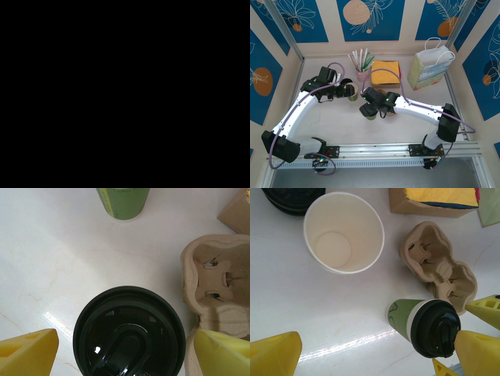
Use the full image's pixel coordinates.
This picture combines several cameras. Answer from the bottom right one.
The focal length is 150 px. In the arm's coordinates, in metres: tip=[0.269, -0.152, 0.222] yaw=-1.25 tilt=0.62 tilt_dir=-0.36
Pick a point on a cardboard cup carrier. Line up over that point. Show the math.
Cardboard cup carrier: at (437, 266)
Where the gripper would land: (332, 303)
Gap right in the image ≈ 0.202 m
Gap up in the image ≈ 0.068 m
Image right, in the arm's axes = (cos(yaw), sin(yaw)) = (cos(-1.25), sin(-1.25)) = (0.315, -0.949)
Image up, in the arm's axes = (-sin(yaw), cos(yaw)) = (0.949, 0.315)
Move = gap right × image right + gap up × image up = 0.202 × (0.315, -0.949) + 0.068 × (0.949, 0.315) = (0.128, -0.170) m
New position = tip + move = (0.269, -0.152) + (0.128, -0.170) = (0.397, -0.322) m
Length of the move = √(0.128² + (-0.170)²) = 0.213 m
Already lined up (within 0.02 m)? 0.213 ≥ 0.02, so no
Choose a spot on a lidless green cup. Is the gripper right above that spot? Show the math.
Lidless green cup: at (344, 232)
Where the gripper would land: (332, 303)
Gap right in the image ≈ 0.015 m
Gap up in the image ≈ 0.119 m
Image right, in the arm's axes = (cos(yaw), sin(yaw)) = (cos(-1.25), sin(-1.25)) = (0.315, -0.949)
Image up, in the arm's axes = (-sin(yaw), cos(yaw)) = (0.949, 0.315)
Move = gap right × image right + gap up × image up = 0.015 × (0.315, -0.949) + 0.119 × (0.949, 0.315) = (0.118, 0.023) m
New position = tip + move = (0.269, -0.152) + (0.118, 0.023) = (0.387, -0.129) m
Length of the move = √(0.118² + 0.023²) = 0.120 m
Lined up (within 0.02 m)? 0.120 ≥ 0.02, so no
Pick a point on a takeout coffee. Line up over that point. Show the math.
Takeout coffee: at (406, 319)
Where the gripper would land: (332, 303)
Gap right in the image ≈ 0.101 m
Gap up in the image ≈ -0.022 m
Image right, in the arm's axes = (cos(yaw), sin(yaw)) = (cos(-1.25), sin(-1.25)) = (0.315, -0.949)
Image up, in the arm's axes = (-sin(yaw), cos(yaw)) = (0.949, 0.315)
Move = gap right × image right + gap up × image up = 0.101 × (0.315, -0.949) + (-0.022) × (0.949, 0.315) = (0.011, -0.103) m
New position = tip + move = (0.269, -0.152) + (0.011, -0.103) = (0.280, -0.255) m
Length of the move = √(0.011² + (-0.103)²) = 0.104 m
Already lined up (within 0.02 m)? 0.104 ≥ 0.02, so no
